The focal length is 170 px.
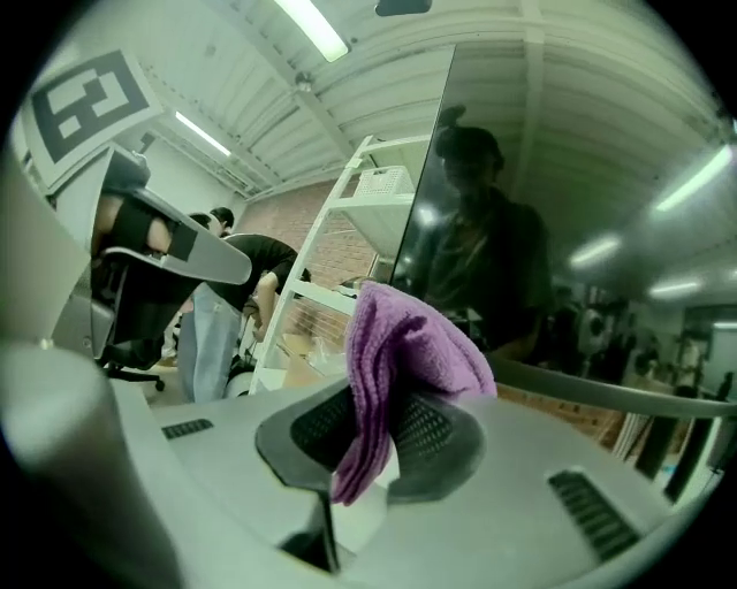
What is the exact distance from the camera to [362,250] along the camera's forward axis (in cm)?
147.4

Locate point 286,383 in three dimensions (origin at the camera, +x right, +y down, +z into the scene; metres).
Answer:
(-0.351, 0.364, 0.597)

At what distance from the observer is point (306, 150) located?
2.078 metres

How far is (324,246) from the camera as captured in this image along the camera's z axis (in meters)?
1.714

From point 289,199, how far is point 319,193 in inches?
31.53

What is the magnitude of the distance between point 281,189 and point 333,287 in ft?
8.593

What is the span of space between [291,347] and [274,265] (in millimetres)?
474

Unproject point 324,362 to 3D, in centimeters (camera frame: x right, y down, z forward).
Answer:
(-15.9, 22.3, 50.9)

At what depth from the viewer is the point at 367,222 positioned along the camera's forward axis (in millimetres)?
846

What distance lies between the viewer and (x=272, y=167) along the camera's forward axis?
8.692ft

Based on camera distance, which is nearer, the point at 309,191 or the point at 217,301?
the point at 217,301

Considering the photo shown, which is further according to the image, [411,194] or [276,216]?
[276,216]

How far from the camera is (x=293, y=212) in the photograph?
2294 mm

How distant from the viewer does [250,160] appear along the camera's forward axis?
2.384 metres

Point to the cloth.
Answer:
[405, 342]

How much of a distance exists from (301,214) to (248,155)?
6.581 ft

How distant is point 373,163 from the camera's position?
92.2 centimetres

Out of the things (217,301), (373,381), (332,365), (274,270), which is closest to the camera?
(373,381)

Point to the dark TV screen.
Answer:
[525,197]
